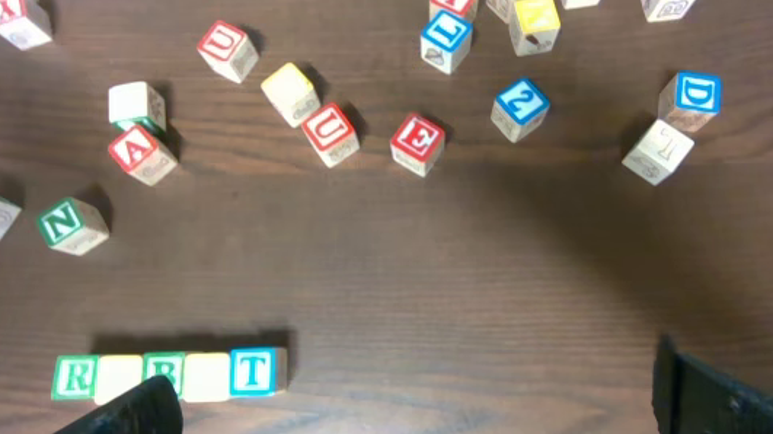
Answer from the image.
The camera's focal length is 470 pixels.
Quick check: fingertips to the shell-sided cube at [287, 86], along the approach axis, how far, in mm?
~299 mm.
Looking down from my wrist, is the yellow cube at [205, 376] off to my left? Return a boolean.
True
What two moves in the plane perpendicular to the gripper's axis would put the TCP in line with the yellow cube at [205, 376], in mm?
Left 133 mm, down 140 mm.
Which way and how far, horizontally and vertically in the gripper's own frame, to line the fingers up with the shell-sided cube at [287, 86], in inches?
Left 3.7 in, up 1.0 in.
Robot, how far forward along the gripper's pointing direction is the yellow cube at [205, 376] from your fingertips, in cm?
~17.0 cm.
